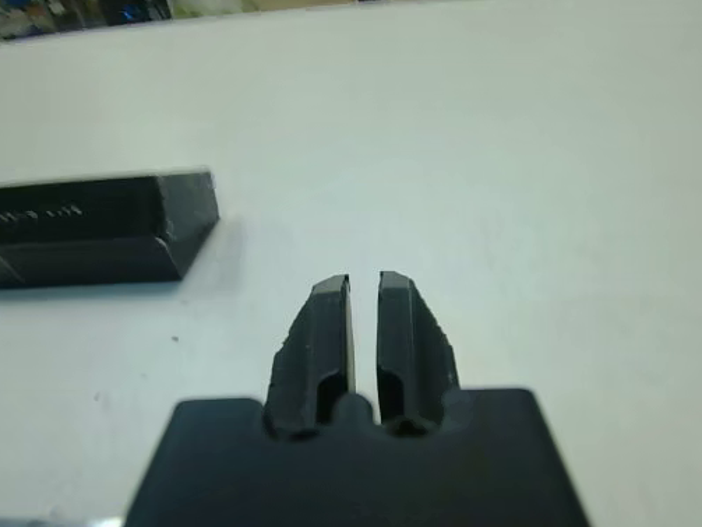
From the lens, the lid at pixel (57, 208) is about 0.21 metres away.
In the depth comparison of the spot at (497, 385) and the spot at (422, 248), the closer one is the spot at (497, 385).
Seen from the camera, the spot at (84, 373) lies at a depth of 0.18 metres.
